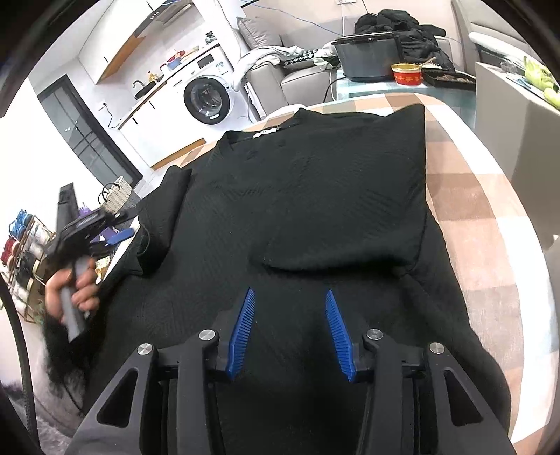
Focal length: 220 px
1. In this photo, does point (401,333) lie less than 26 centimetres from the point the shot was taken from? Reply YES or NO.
YES
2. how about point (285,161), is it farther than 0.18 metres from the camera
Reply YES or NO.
YES
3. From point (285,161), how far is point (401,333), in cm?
25.3 centimetres
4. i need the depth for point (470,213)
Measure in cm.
14.8 centimetres
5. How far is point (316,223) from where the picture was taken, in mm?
194 millimetres
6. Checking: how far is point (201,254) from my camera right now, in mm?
237 millimetres
